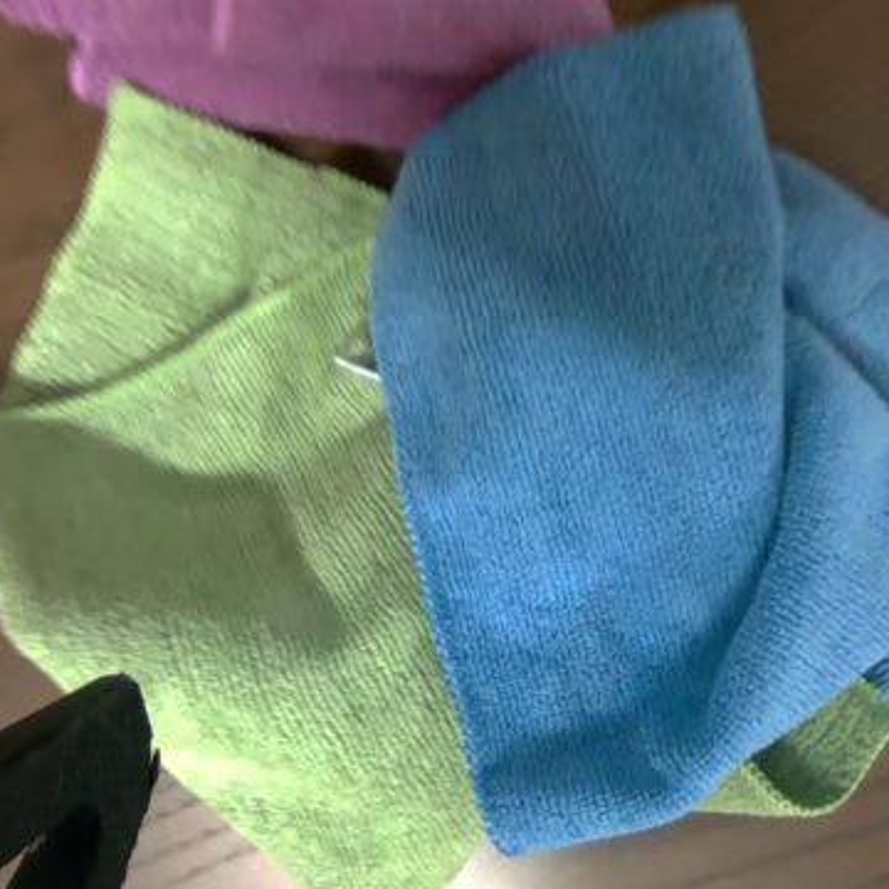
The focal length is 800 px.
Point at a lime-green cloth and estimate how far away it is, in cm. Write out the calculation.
Location: (164, 490)
Edges: (116, 93), (227, 818)
Span in the image = √((227 − 116)² + (818 − 93)²) = 733 px
Physical span ≈ 18.7 cm
Distance = focal length × physical span / span in the image = 800 × 18.7 / 733 = 20.4 cm
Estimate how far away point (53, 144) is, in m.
0.223
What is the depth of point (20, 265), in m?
0.225
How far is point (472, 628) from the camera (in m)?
0.186
